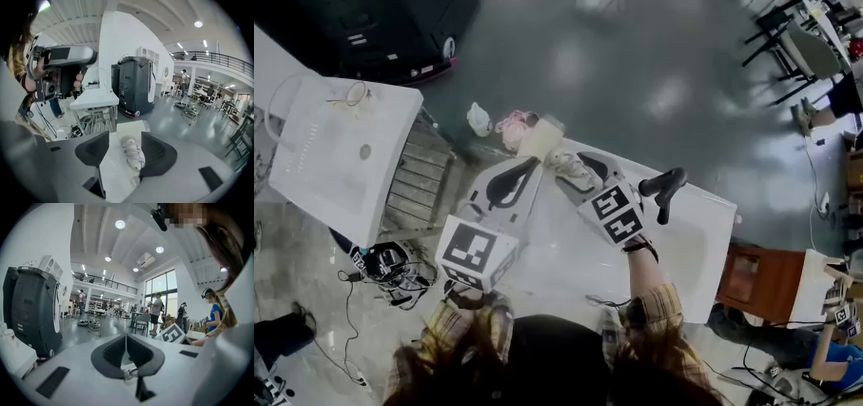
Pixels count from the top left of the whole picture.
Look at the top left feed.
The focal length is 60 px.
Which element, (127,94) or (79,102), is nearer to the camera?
(79,102)

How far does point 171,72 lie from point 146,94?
3.233 m

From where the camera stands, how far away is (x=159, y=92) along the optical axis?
2.307m

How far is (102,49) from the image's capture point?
0.822 metres

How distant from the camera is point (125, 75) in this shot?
966 millimetres

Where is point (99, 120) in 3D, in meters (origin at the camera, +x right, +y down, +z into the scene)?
(-0.541, 0.364, 1.118)

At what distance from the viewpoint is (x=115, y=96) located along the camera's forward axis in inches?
26.35

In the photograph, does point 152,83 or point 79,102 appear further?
point 152,83

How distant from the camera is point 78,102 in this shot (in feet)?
1.532

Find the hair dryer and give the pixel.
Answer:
(130,130)

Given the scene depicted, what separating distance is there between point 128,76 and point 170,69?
10.803 ft

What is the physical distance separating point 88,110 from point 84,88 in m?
1.029

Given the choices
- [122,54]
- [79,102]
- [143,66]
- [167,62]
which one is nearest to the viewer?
[79,102]

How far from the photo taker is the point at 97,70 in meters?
2.824

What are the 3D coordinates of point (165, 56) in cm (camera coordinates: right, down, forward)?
(185.0, -218.1, 214.6)

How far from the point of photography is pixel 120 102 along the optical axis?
1.232m

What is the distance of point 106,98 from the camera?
1.903 feet

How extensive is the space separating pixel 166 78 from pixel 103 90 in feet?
10.728
